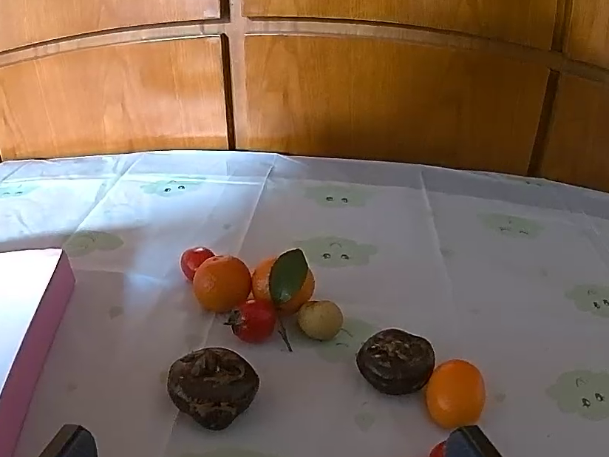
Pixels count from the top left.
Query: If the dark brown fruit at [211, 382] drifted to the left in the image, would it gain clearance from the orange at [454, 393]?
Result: Yes.
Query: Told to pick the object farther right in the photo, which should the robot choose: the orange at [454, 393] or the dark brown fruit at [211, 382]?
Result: The orange.
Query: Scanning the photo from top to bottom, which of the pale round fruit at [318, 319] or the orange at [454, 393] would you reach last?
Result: The orange.
